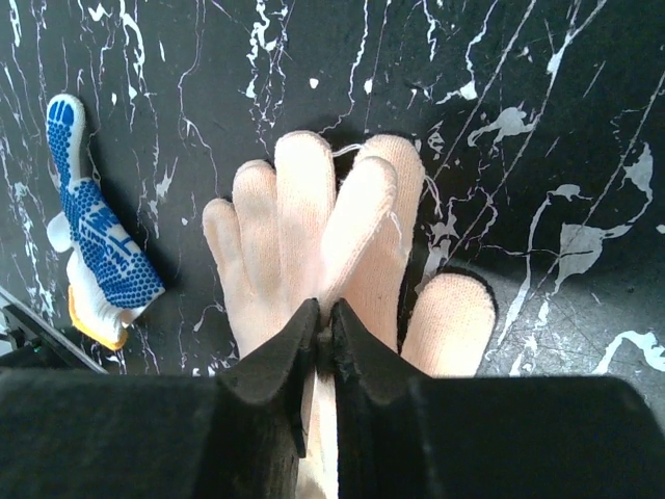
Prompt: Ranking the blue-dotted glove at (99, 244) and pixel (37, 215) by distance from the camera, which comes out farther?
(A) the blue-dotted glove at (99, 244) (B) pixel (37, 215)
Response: B

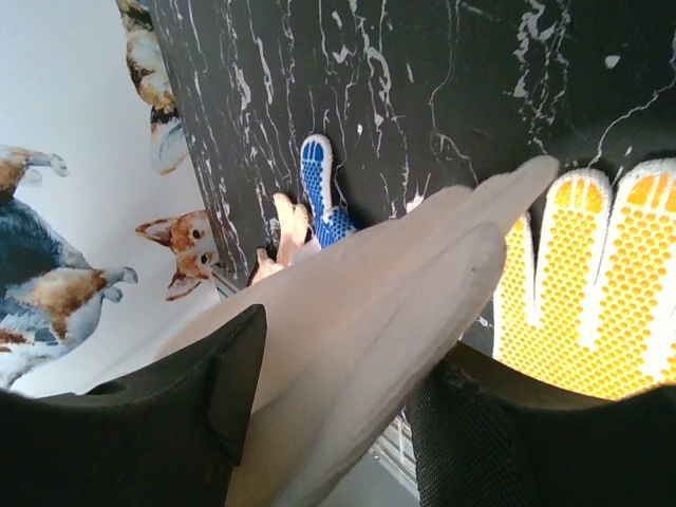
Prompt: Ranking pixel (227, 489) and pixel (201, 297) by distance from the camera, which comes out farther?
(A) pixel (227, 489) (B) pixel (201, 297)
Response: B

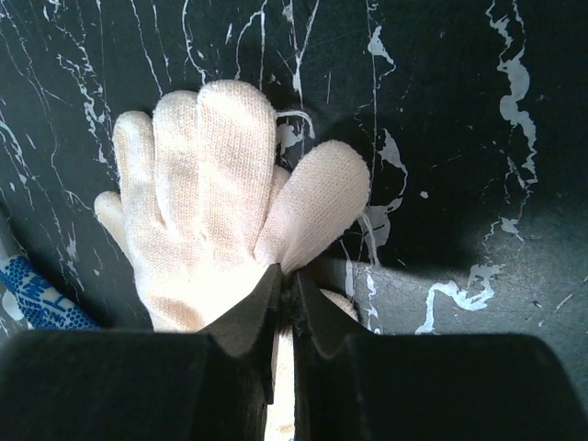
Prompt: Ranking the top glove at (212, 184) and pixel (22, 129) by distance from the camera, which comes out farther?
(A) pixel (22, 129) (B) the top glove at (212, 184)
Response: A

